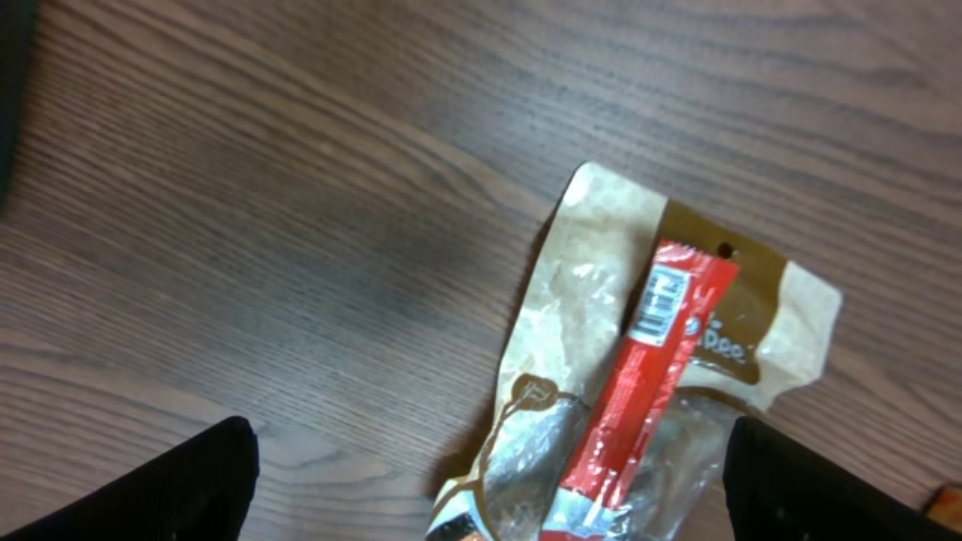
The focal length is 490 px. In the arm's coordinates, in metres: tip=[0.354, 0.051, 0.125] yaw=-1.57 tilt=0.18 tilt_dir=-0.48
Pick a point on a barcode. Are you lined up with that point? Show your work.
Barcode: pixel (666, 287)
Going straight down, the gripper lands at: (455, 260)
Error right in the image ≈ 0.083 m
Error up in the image ≈ -0.002 m
Image right, in the arm's axes = (cos(yaw), sin(yaw)) = (cos(-1.57), sin(-1.57)) = (0.001, -1.000)
Image up, in the arm's axes = (-sin(yaw), cos(yaw)) = (1.000, 0.001)
Move = error right × image right + error up × image up = 0.083 × (0.001, -1.000) + (-0.002) × (1.000, 0.001) = (-0.002, -0.083) m
New position = tip + move = (0.354, 0.051) + (-0.002, -0.083) = (0.352, -0.032) m
Length of the move = √((-0.002)² + (-0.083)²) = 0.083 m
Lined up (within 0.02 m)? 0.083 ≥ 0.02, so no
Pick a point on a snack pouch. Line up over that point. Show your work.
Snack pouch: pixel (762, 344)
Going straight down, the gripper lands at: (455, 260)
Error right in the image ≈ 0.141 m
Error up in the image ≈ -0.036 m
Image right, in the arm's axes = (cos(yaw), sin(yaw)) = (cos(-1.57), sin(-1.57)) = (0.001, -1.000)
Image up, in the arm's axes = (-sin(yaw), cos(yaw)) = (1.000, 0.001)
Move = error right × image right + error up × image up = 0.141 × (0.001, -1.000) + (-0.036) × (1.000, 0.001) = (-0.036, -0.141) m
New position = tip + move = (0.354, 0.051) + (-0.036, -0.141) = (0.318, -0.090) m
Length of the move = √((-0.036)² + (-0.141)²) = 0.146 m
Already lined up (within 0.02 m)? 0.146 ≥ 0.02, so no
